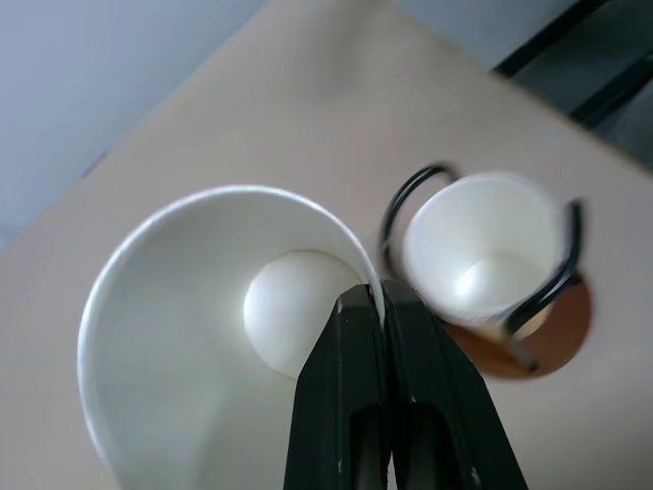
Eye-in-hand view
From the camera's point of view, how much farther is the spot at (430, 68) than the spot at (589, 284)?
0.115 metres

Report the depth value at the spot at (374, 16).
0.417 metres

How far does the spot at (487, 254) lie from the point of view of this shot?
0.258 metres

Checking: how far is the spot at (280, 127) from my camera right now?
0.430 metres

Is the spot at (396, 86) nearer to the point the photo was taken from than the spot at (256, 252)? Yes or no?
no

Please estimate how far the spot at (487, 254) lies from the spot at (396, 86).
0.199 metres

